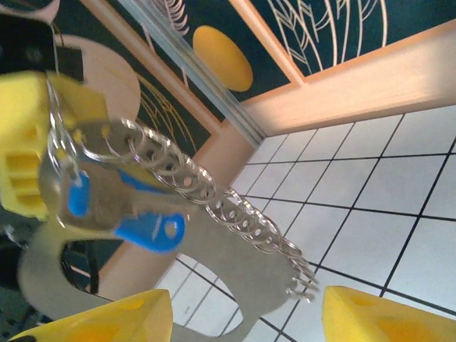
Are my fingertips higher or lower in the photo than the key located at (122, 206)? lower
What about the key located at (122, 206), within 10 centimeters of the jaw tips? yes
